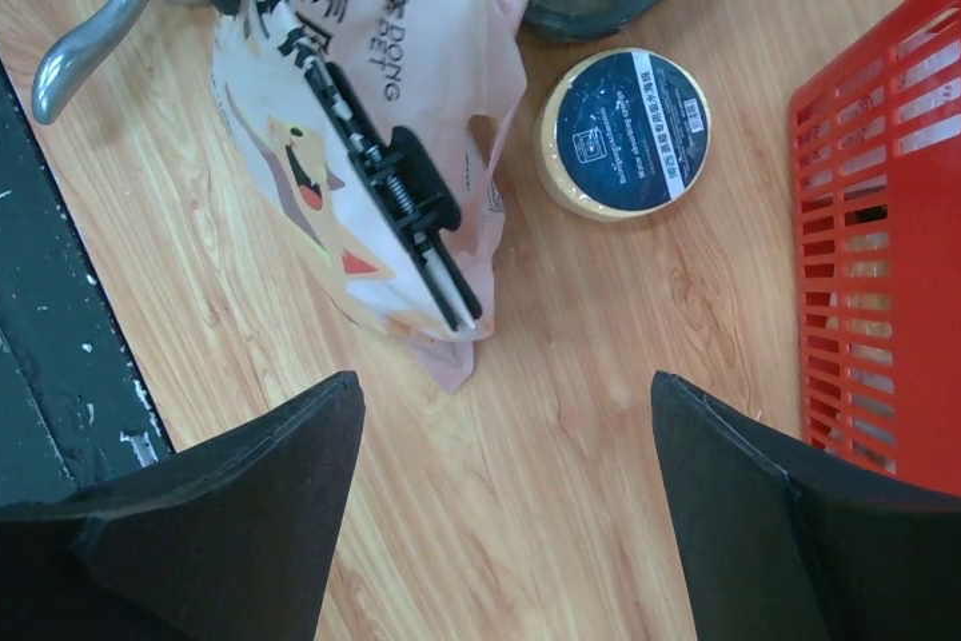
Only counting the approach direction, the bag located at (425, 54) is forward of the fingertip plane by 5 inches.
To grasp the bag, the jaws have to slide left.
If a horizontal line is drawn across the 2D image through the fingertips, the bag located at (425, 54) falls above it.
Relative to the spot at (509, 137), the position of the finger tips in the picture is lower.
